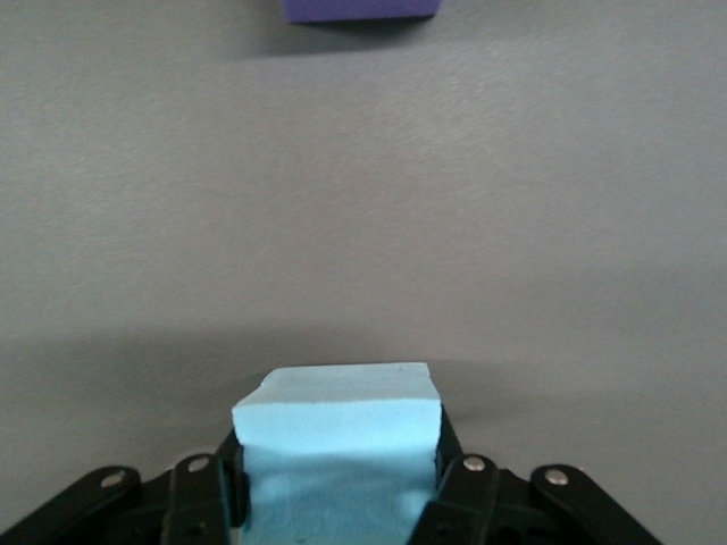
(1) Which one's further back, the spot at (237,523) or the spot at (563,360)?
Solution: The more distant is the spot at (563,360).
(2) If I'm looking through this camera, how far away is the spot at (32,72)? Answer in metres.
Solution: The depth is 0.172 m.
(3) the spot at (475,392) further than 0.089 m from cam
Solution: yep
(4) How much distance lies between the spot at (105,24) and the spot at (38,224), point to point? Answer in metres.
Solution: Close to 0.084 m.
(5) I want to know how far the spot at (32,72) is from the spot at (475,392). Answer in metres.
Solution: About 0.225 m, straight-line.
